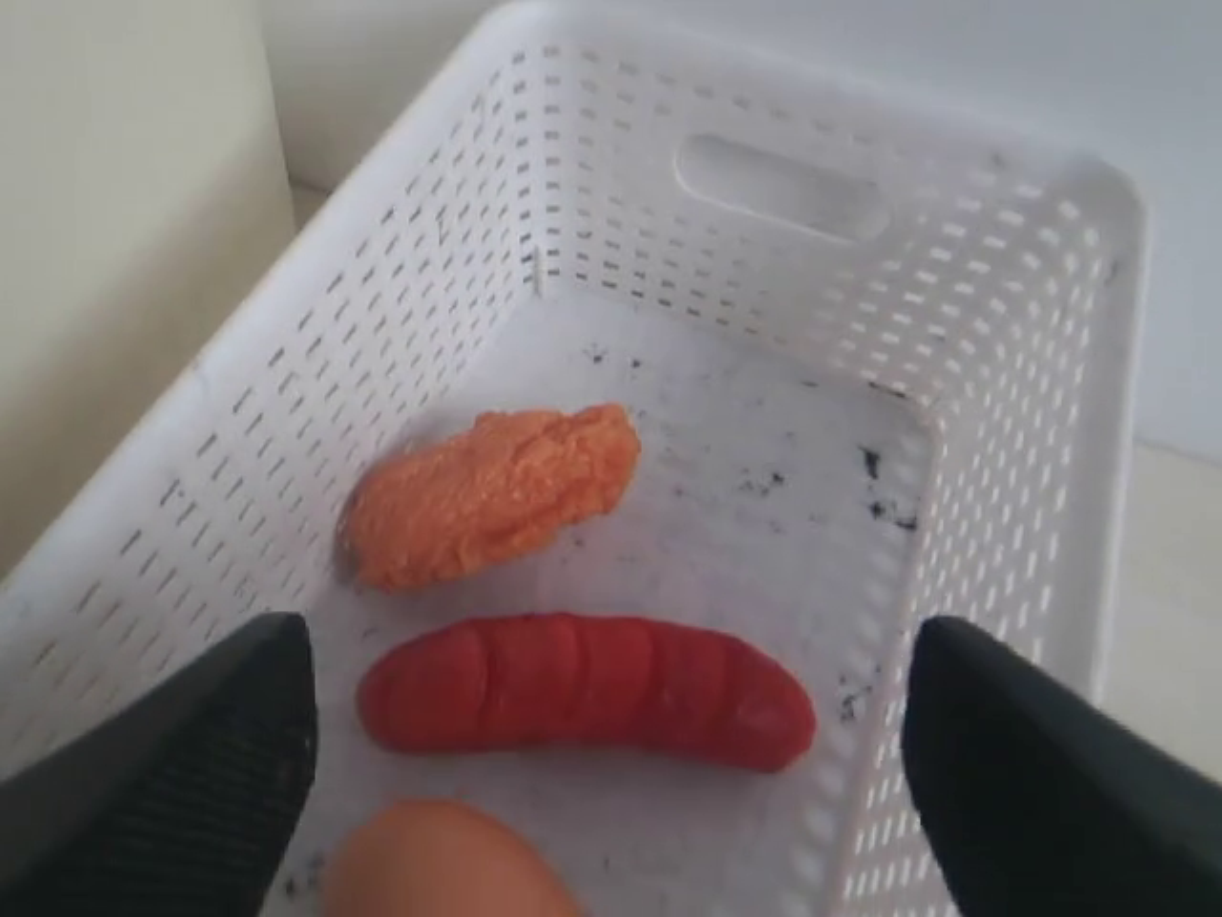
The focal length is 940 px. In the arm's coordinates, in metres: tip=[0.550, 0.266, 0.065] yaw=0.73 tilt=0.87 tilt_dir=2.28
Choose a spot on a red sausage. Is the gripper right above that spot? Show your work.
Red sausage: pixel (583, 690)
Going straight down, the gripper lands at: (592, 793)
Gap right in the picture ≈ -0.003 m
Gap up in the picture ≈ 0.015 m
Picture right, in the arm's axes = (cos(yaw), sin(yaw)) = (cos(0.73), sin(0.73)) = (0.745, 0.667)
Picture up, in the arm's axes = (-sin(yaw), cos(yaw)) = (-0.667, 0.745)
Move = gap right × picture right + gap up × picture up = -0.003 × (0.745, 0.667) + 0.015 × (-0.667, 0.745) = (-0.012, 0.009) m
Target = tip + move = (0.550, 0.266) + (-0.012, 0.009) = (0.538, 0.275) m
Distance to move = √((-0.012)² + 0.009²) = 0.015 m
Lined up (within 0.02 m)? 0.015 < 0.02, so yes
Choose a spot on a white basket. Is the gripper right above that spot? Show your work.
White basket: pixel (993, 383)
Going straight down, the gripper lands at: (592, 793)
Gap right in the picture ≈ 0.095 m
Gap up in the picture ≈ 0.091 m
Picture right, in the arm's axes = (cos(yaw), sin(yaw)) = (cos(0.73), sin(0.73)) = (0.745, 0.667)
Picture up, in the arm's axes = (-sin(yaw), cos(yaw)) = (-0.667, 0.745)
Move = gap right × picture right + gap up × picture up = 0.095 × (0.745, 0.667) + 0.091 × (-0.667, 0.745) = (0.010, 0.131) m
Target = tip + move = (0.550, 0.266) + (0.010, 0.131) = (0.560, 0.397) m
Distance to move = √(0.010² + 0.131²) = 0.131 m
Lined up (within 0.02 m)? 0.131 ≥ 0.02, so no
